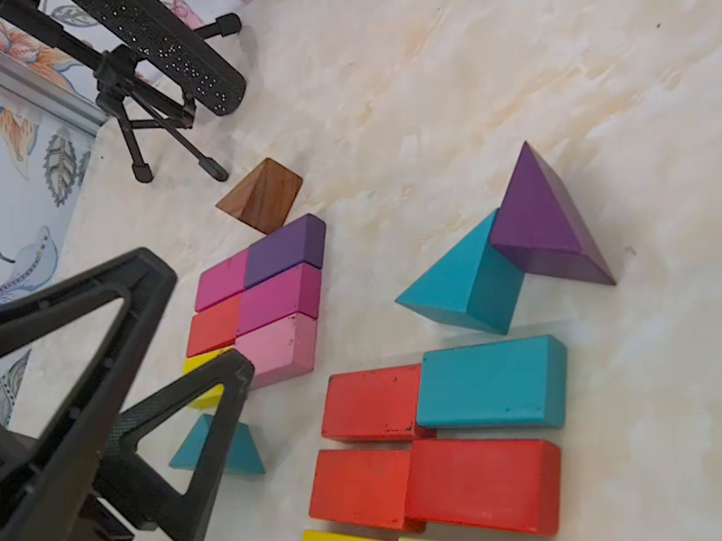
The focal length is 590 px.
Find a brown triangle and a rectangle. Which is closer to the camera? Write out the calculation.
Brown triangle: pixel (257, 202), depth: about 37.4 cm
Rectangle: pixel (491, 384), depth: about 22.6 cm
Compare the depths: 22.6 < 37.4
Answer: rectangle
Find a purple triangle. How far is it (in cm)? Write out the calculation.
Location: (543, 239)
Opposite edges: (499, 252), (576, 209)
Size in the image = sqrt((576 - 499)^2 + (252 - 209)^2) = 88 px
Physical size: about 3.1 cm
Depth = focal length * physical size / size in the image = 590 * 3.1 / 88 = 20.8 cm
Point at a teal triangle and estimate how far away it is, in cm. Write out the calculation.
Location: (467, 290)
Opposite edges: (444, 254), (508, 325)
Size in the image = sqrt((508 - 444)^2 + (325 - 254)^2) = 96 px
Physical size: about 3.8 cm
Depth = focal length * physical size / size in the image = 590 * 3.8 / 96 = 23.4 cm
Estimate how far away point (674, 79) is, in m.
0.23
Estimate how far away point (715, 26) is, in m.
0.22
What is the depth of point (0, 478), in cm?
13.8
